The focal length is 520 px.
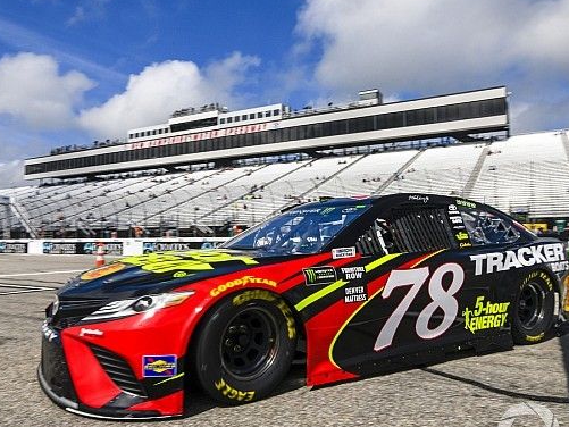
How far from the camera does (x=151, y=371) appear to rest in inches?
116

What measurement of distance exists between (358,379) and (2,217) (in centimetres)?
5014

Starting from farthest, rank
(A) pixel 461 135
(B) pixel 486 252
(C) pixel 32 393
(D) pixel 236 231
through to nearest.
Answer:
(A) pixel 461 135 → (D) pixel 236 231 → (B) pixel 486 252 → (C) pixel 32 393

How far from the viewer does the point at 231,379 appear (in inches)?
124

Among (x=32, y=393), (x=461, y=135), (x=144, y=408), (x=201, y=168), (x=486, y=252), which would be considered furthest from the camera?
(x=201, y=168)

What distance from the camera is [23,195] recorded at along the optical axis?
196 feet

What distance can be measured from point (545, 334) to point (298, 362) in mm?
2568

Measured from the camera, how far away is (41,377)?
353 centimetres

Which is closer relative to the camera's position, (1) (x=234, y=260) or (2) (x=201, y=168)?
(1) (x=234, y=260)

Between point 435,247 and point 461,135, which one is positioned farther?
point 461,135

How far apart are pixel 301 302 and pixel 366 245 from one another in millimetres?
690

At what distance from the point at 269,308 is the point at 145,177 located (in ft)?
187

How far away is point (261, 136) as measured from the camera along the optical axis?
5186 centimetres

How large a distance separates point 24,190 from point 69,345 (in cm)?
6923

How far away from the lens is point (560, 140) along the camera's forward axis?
3639 centimetres

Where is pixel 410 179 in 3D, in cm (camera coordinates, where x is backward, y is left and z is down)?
(-3358, -828, -221)

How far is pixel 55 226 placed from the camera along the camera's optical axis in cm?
4152

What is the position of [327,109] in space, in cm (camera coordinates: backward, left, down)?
(-4825, -408, -978)

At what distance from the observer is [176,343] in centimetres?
296

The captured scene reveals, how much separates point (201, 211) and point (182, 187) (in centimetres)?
1082

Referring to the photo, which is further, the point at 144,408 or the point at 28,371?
the point at 28,371

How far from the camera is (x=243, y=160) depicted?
179 ft

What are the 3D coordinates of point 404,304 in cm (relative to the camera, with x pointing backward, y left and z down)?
(-374, -87, 65)
